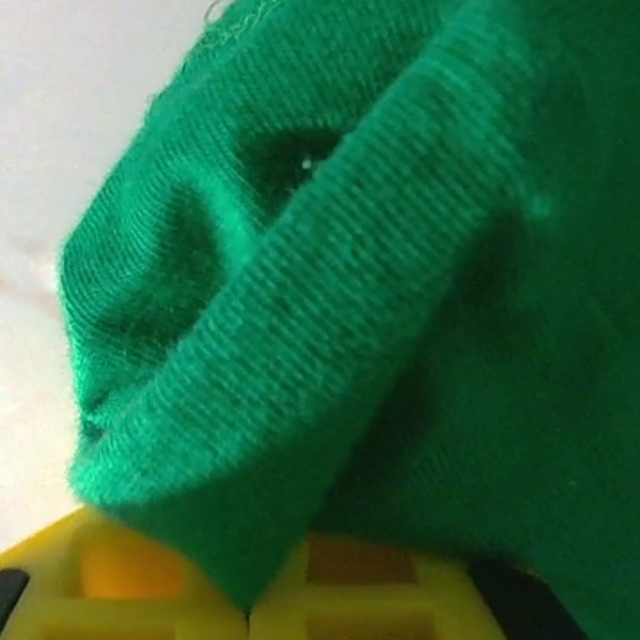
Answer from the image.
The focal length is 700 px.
Lining the jaws up with the green cloth at (437, 268) requires a translation of 1.5 cm right and 4.4 cm up.
In camera coordinates, the green cloth at (437, 268) has a depth of 5.9 cm.
